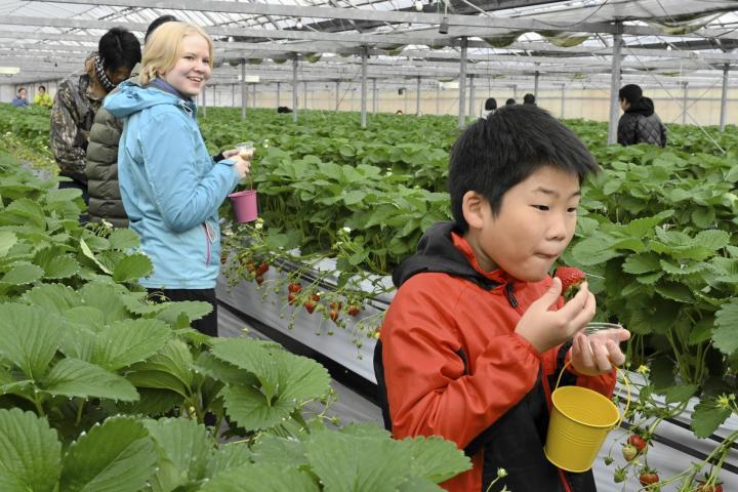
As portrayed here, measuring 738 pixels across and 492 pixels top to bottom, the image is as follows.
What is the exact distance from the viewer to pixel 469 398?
1439mm

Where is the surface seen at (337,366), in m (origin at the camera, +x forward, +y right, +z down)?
(4.41, -0.17, 0.66)

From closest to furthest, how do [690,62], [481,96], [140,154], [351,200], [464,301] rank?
[464,301]
[140,154]
[351,200]
[690,62]
[481,96]

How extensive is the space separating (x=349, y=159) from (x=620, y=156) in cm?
233

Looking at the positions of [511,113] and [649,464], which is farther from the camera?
[649,464]

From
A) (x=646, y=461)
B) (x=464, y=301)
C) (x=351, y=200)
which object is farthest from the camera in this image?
(x=351, y=200)

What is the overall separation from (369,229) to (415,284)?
2.55m

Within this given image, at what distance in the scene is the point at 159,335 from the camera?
122 cm

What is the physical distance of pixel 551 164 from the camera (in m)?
1.54

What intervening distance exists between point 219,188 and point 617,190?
7.47 feet

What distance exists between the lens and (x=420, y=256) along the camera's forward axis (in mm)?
1672

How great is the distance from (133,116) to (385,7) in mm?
18057

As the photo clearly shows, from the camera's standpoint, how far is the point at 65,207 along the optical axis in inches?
119

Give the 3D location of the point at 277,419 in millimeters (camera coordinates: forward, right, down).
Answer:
(1094, -125, 236)

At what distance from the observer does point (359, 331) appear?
4.05m

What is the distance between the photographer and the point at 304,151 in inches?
280

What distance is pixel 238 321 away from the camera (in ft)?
18.2

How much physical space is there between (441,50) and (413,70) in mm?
4045

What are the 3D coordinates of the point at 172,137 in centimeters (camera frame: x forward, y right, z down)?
(295, -72, -40)

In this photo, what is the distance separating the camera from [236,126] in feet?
42.0

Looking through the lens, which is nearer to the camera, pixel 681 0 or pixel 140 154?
pixel 140 154

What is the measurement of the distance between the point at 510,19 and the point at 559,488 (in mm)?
10935

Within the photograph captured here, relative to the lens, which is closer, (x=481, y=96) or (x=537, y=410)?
(x=537, y=410)
